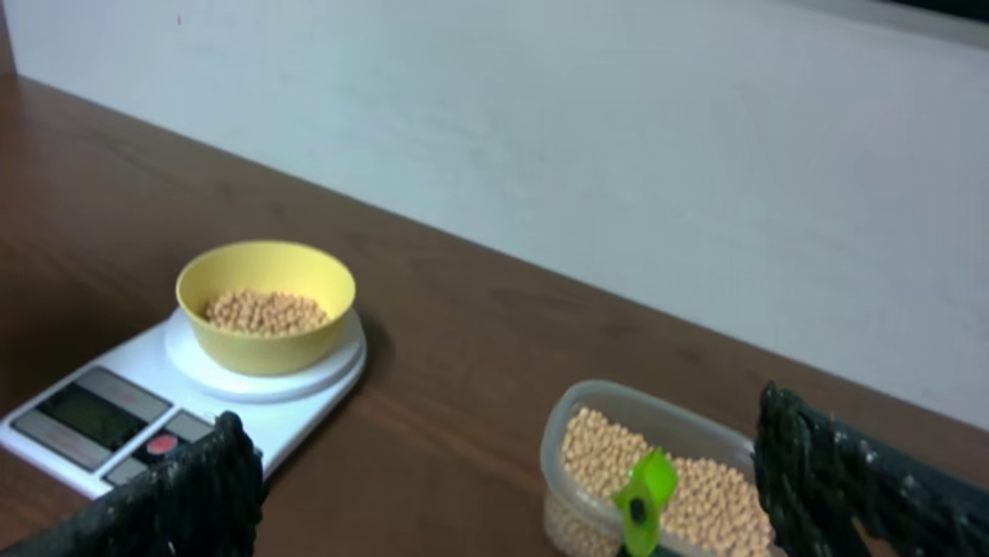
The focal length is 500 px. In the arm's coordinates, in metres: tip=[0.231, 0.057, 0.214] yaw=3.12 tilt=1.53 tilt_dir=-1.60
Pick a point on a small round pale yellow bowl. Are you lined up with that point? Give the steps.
Small round pale yellow bowl: at (266, 265)
Where the gripper would land if it went straight down: below the picture
Offset right in the picture ~ -0.151 m
Offset up in the picture ~ 0.289 m
Picture right, in the arm's axes = (cos(yaw), sin(yaw)) = (cos(3.12), sin(3.12)) = (-1.000, 0.022)
Picture up, in the arm's axes = (-sin(yaw), cos(yaw)) = (-0.022, -1.000)
Move = offset right * picture right + offset up * picture up = -0.151 * (-1.000, 0.022) + 0.289 * (-0.022, -1.000) = (0.145, -0.292) m
Target = tip + move = (0.231, 0.057) + (0.145, -0.292) = (0.376, -0.235) m
Length of the move = sqrt(0.145**2 + (-0.292)**2) = 0.326 m
Lined up (within 0.02 m)? 0.326 >= 0.02, so no
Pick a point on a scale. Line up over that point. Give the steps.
Scale: at (139, 403)
Where the gripper would land if it went straight down: below the picture
Offset right in the picture ~ -0.186 m
Offset up in the picture ~ 0.179 m
Picture right, in the arm's axes = (cos(yaw), sin(yaw)) = (cos(3.12), sin(3.12)) = (-1.000, 0.022)
Picture up, in the arm's axes = (-sin(yaw), cos(yaw)) = (-0.022, -1.000)
Move = offset right * picture right + offset up * picture up = -0.186 * (-1.000, 0.022) + 0.179 * (-0.022, -1.000) = (0.182, -0.183) m
Target = tip + move = (0.231, 0.057) + (0.182, -0.183) = (0.413, -0.126) m
Length of the move = sqrt(0.182**2 + (-0.183)**2) = 0.258 m
Lined up already (within 0.02 m)? 0.258 >= 0.02, so no
